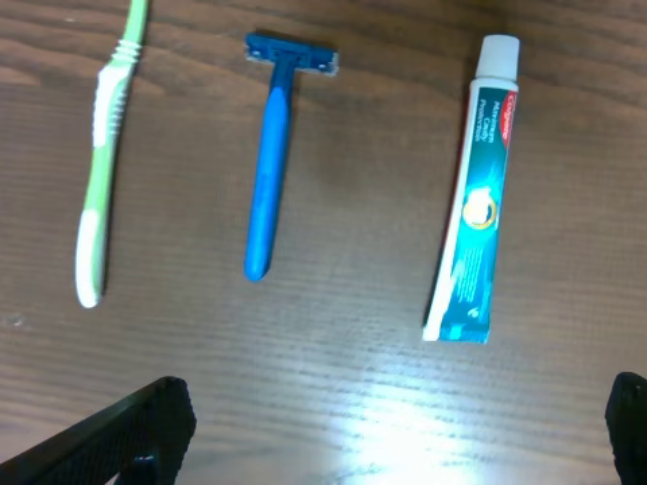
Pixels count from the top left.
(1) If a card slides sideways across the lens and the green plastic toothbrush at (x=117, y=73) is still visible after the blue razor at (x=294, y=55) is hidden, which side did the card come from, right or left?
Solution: Right
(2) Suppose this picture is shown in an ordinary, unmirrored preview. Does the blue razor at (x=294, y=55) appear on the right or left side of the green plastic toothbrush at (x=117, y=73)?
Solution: Right
